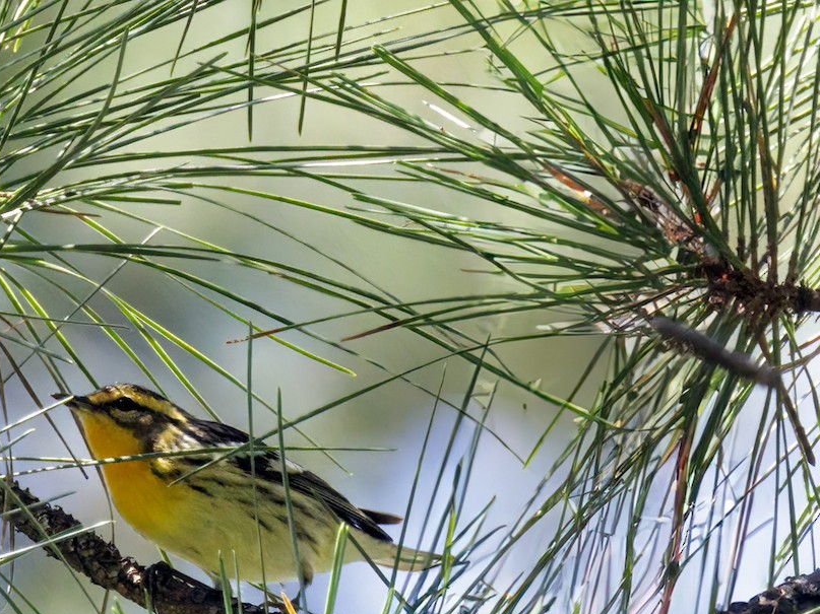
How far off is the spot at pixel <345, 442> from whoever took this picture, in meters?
It's 0.635 meters away.
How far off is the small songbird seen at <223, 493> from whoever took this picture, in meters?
It's 0.500 meters away.
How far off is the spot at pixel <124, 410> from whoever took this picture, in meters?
It's 0.546 meters away.
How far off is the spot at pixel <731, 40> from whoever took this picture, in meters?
It's 0.319 meters away.
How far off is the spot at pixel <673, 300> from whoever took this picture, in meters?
It's 0.339 meters away.
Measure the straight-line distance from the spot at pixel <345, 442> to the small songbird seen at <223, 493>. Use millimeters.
Around 143 millimeters.
